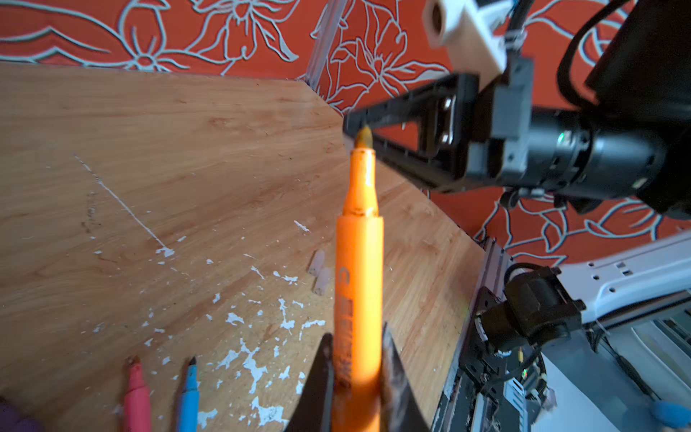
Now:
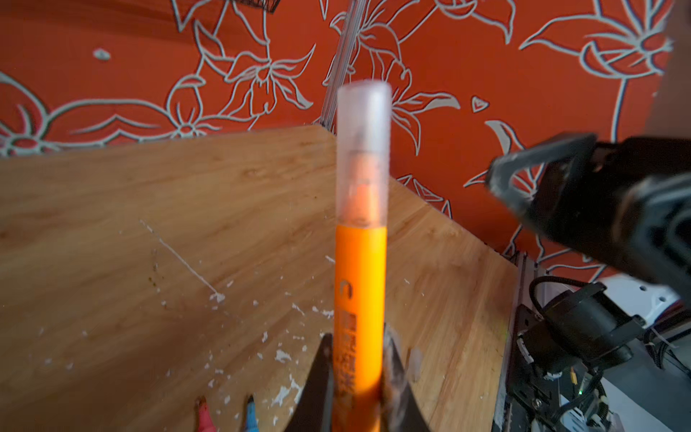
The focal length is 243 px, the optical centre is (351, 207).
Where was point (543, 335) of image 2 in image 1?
[499, 316]
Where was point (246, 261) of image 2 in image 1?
[203, 217]
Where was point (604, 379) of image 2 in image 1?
[545, 358]
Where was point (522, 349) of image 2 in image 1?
[478, 327]
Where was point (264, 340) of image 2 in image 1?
[216, 301]
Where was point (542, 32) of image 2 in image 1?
[547, 11]
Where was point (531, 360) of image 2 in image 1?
[485, 338]
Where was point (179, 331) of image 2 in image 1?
[114, 284]
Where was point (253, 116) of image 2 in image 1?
[227, 59]
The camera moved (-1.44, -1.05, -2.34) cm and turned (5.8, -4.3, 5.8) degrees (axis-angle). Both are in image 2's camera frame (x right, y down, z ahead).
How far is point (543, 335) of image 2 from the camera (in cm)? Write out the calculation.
In image 1: (499, 316)
Lens distortion: small, but non-square pixels can throw off triangulation
Depth by eye ≈ 37.4 cm
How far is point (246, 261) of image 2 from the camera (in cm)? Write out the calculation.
In image 1: (203, 217)
Lens distortion: small
With the camera's turn undone = (203, 217) rotated by (-5.8, 4.3, -5.8) degrees = (228, 255)
Shift in x = 228 − 246 = -18 px
Pixels from centre = 228 − 351 = -123 px
Depth = (focal length × move right − pixels from centre × move ahead) / shift = (243 × (-1.44) − (-123) × (-2.34)) / (-18) = (-349.92 − 287.82) / (-18) = -637.74 / (-18) = 35.4 cm
